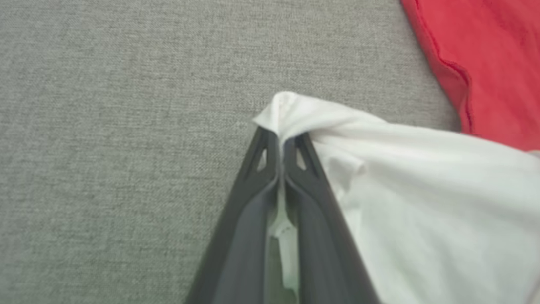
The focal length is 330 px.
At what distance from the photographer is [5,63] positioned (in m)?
0.134

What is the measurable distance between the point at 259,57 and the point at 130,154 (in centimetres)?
7.0

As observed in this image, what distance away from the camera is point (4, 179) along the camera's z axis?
11.6 centimetres

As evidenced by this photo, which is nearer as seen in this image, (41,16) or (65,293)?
(65,293)

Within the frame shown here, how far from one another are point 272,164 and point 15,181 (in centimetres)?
9.8

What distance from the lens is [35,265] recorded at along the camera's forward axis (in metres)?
0.107

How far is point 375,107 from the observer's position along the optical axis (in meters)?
0.141

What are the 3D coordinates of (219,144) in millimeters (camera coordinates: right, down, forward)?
(-20, -3, 128)

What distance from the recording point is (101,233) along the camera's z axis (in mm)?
113

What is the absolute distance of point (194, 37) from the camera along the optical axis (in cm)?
14.7

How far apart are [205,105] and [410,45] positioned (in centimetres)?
10.7

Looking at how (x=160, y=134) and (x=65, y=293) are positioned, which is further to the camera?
(x=160, y=134)

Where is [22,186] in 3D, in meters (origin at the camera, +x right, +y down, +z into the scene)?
(-0.088, 0.013, 0.115)

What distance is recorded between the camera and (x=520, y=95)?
0.146 metres

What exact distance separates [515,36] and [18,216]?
0.782 ft

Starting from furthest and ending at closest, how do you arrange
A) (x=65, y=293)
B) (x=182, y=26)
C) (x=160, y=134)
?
(x=182, y=26), (x=160, y=134), (x=65, y=293)

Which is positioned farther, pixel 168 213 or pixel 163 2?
pixel 163 2

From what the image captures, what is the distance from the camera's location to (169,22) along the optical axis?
150 millimetres

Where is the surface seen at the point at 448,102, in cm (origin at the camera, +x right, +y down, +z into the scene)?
(8.2, -2.3, 14.6)

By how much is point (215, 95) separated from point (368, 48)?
0.079 metres

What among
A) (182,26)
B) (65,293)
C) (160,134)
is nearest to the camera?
(65,293)

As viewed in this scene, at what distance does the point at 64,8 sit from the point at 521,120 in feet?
0.724

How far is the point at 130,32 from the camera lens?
14.6 centimetres
